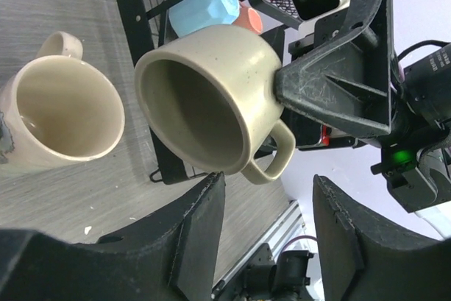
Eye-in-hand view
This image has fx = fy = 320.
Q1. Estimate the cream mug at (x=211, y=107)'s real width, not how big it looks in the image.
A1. 2.5in wide.

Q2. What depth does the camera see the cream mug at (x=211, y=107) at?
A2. I'd say 6.7in.

